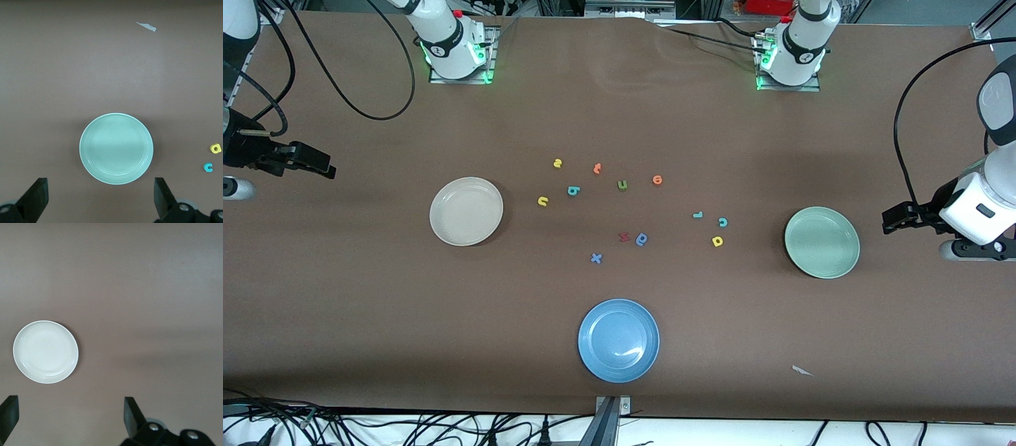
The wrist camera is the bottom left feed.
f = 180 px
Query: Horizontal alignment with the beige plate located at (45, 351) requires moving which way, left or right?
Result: Left
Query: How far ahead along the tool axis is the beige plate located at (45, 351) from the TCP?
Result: Roughly 0.397 meters
